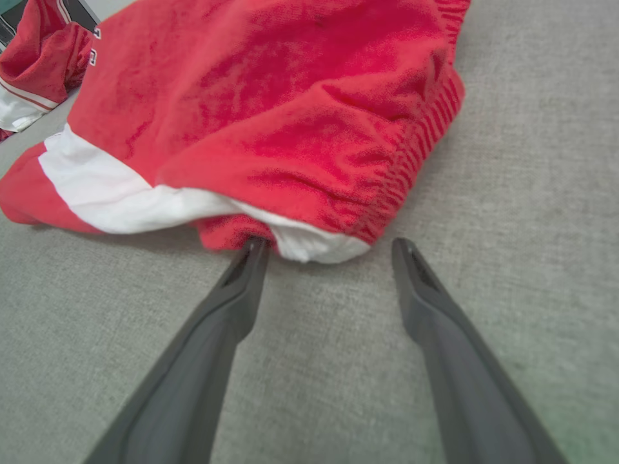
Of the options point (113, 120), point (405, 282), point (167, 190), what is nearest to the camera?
point (405, 282)

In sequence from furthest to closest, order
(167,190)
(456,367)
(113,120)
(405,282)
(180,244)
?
(113,120) → (180,244) → (167,190) → (405,282) → (456,367)

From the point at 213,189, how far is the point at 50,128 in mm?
328

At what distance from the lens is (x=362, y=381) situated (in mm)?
84

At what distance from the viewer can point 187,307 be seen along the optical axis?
0.400 feet

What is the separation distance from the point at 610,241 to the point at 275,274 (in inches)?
3.96

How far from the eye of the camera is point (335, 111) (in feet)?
0.268

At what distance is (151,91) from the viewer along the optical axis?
0.150m

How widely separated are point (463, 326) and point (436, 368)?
0.037 ft

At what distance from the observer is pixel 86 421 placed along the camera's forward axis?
114mm

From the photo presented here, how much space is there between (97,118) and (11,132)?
0.351 metres

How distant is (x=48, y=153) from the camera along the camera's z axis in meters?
0.208

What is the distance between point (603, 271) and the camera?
0.242 ft

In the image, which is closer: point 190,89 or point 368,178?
point 368,178

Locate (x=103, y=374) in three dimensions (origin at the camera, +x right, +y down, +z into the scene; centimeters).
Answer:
(-7.8, 5.4, 12.2)

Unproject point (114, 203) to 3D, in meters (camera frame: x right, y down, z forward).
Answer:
(-0.086, -0.013, 0.143)

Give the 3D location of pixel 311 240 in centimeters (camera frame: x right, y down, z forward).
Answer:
(0.0, 0.2, 8.9)

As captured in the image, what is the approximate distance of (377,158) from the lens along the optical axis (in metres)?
0.083

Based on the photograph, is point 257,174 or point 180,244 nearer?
point 257,174

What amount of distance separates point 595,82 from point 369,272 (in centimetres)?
11.1

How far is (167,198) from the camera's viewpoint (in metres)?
0.114

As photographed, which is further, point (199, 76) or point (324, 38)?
point (199, 76)
